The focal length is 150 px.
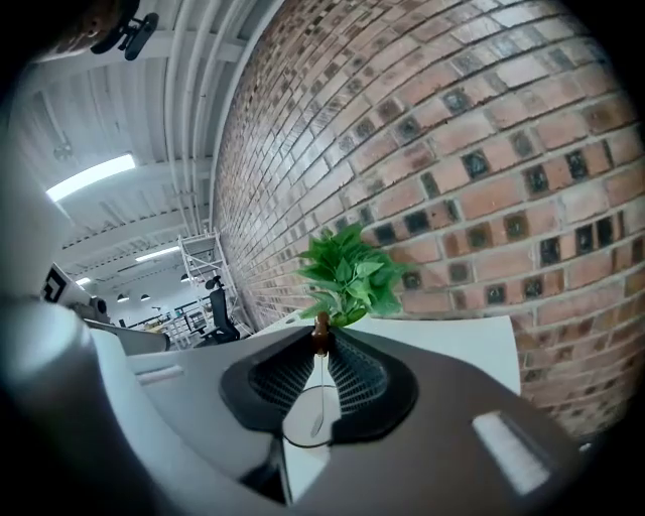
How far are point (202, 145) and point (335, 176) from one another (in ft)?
7.775

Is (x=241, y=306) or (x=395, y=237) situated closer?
(x=395, y=237)

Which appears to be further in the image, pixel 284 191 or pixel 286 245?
pixel 286 245

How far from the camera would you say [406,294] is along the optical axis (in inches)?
13.05

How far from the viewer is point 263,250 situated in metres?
0.883

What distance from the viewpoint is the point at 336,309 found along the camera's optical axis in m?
0.301

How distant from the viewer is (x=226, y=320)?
1.500 metres

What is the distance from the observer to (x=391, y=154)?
0.877ft

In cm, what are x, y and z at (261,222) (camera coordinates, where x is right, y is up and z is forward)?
(-34.4, 17.4, 80.3)

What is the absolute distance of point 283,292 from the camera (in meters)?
0.846

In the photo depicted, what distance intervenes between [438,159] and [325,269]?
299 mm

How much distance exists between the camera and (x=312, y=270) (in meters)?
0.295

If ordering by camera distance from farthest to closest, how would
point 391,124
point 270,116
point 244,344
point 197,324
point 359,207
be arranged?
point 197,324 > point 270,116 > point 359,207 > point 391,124 > point 244,344

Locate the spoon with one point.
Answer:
(320, 333)

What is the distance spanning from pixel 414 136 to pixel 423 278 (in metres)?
0.290

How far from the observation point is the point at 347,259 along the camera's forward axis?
0.993 feet

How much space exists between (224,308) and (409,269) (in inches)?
75.88

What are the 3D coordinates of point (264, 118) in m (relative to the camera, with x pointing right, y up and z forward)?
(-0.270, 0.622, 0.537)
